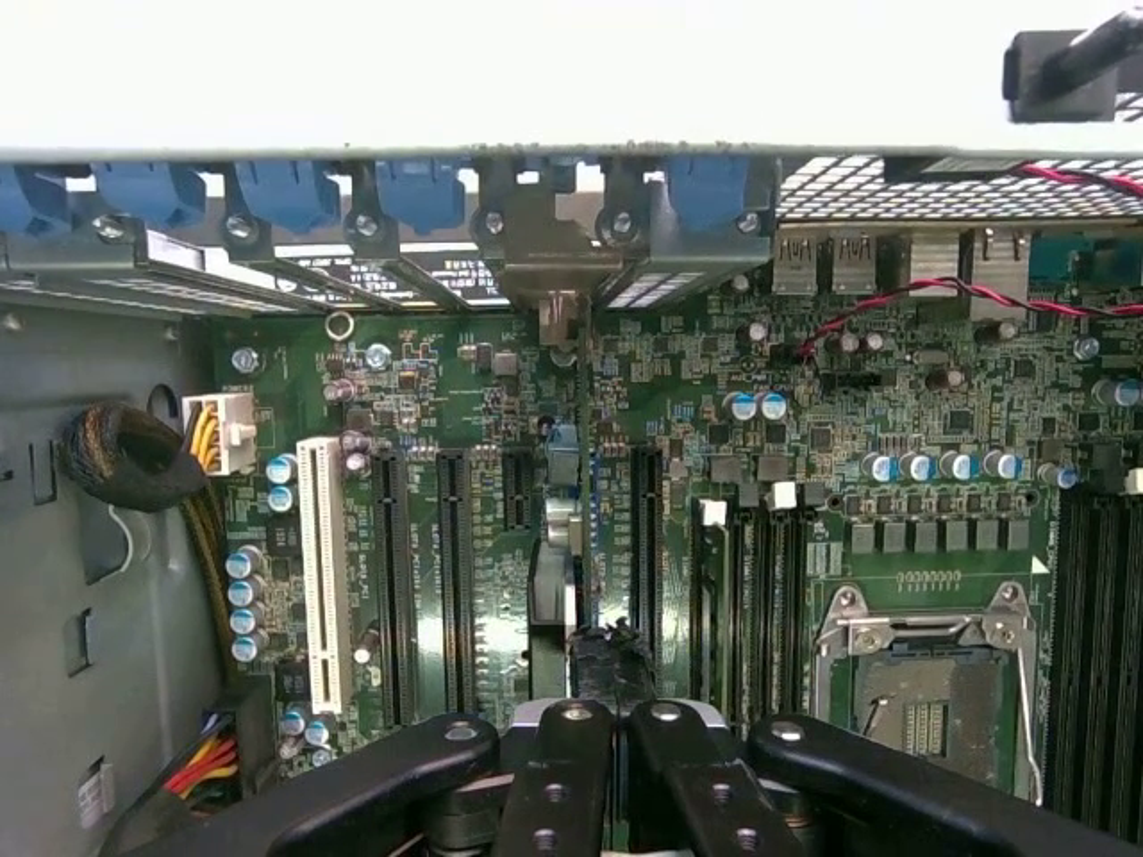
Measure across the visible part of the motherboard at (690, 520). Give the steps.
Actual size ≈ 27.4 cm
Edges: (226, 504), (1060, 533)
Apparent size = √((1060 - 226)² + (533 - 504)²) = 835 px
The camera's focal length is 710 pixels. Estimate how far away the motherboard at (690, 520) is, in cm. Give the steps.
Distance from the camera = focal length × actual size / apparent size = 710 × 27.4 / 835 = 23.3 cm
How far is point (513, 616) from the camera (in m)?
0.23
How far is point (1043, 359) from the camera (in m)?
0.23
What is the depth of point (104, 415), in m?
0.17
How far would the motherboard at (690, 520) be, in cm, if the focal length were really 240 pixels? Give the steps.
Distance from the camera = focal length × actual size / apparent size = 240 × 27.4 / 835 = 7.9 cm
